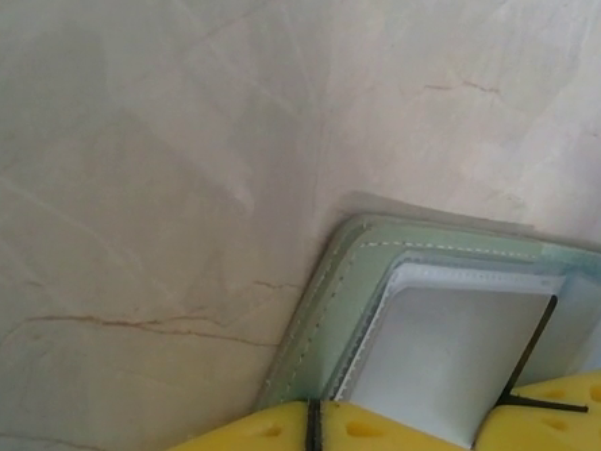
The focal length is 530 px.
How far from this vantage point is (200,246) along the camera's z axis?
0.217 feet

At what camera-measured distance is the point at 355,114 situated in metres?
0.070

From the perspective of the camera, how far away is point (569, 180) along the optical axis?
0.112 meters

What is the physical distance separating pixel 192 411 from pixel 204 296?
0.070 feet

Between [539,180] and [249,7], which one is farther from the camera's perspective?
[539,180]

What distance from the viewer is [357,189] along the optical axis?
0.077m

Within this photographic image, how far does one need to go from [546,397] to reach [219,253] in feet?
0.322

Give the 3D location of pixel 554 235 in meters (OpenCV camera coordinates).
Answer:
(0.059, 0.002, 0.121)

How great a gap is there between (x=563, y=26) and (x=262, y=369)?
7.4 cm

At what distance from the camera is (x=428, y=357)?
10.3 cm

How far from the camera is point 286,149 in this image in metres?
0.066

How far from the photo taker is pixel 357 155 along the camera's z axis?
7.4 centimetres

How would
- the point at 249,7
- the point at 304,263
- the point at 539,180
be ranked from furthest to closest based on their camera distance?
the point at 539,180, the point at 304,263, the point at 249,7

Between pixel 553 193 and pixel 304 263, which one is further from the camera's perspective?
pixel 553 193

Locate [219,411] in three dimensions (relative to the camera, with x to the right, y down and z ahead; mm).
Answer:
(-13, 29, 84)

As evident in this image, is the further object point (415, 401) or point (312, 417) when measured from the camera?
point (415, 401)

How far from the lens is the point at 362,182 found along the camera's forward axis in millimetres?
77

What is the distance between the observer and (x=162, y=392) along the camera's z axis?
75mm

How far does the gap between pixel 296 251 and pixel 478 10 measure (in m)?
0.042

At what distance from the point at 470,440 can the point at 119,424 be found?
0.093 meters

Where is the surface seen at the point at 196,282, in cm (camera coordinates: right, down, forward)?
(-1.3, 0.7, 6.8)

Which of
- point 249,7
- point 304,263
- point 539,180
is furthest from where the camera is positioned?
point 539,180

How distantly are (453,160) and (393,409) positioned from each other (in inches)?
2.01
